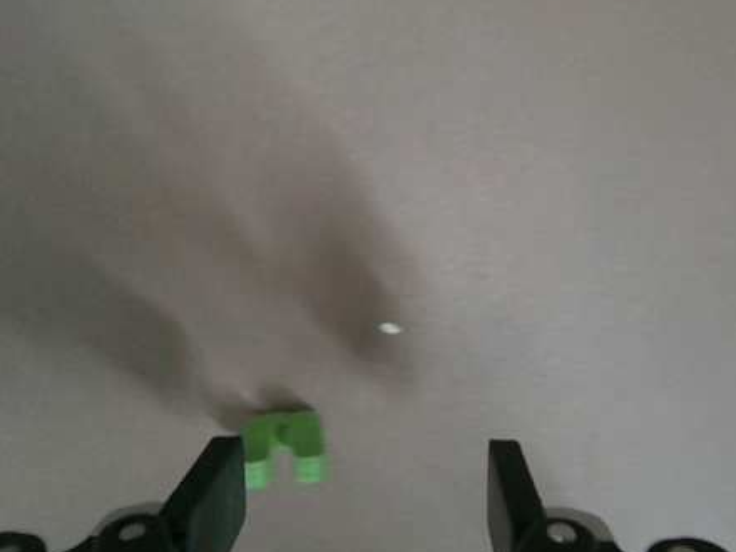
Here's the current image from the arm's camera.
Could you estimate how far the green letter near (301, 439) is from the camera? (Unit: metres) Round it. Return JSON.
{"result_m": 0.18}
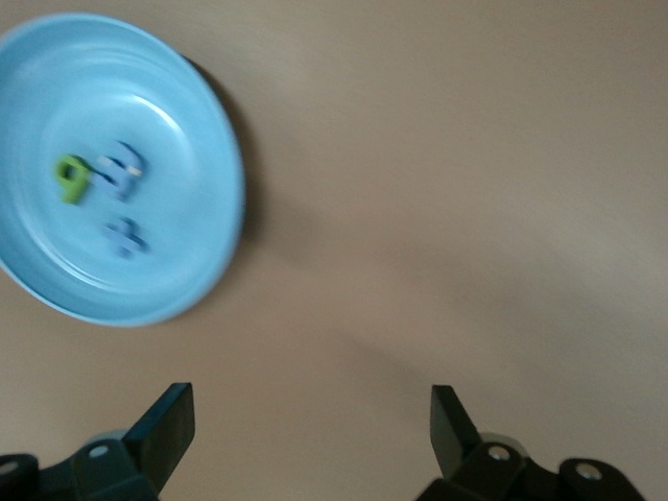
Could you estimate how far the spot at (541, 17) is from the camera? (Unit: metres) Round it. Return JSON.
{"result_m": 0.23}
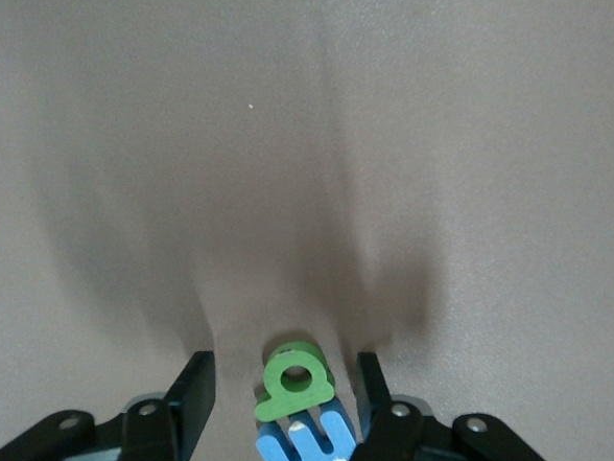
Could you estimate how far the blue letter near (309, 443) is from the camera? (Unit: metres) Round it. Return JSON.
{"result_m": 0.15}
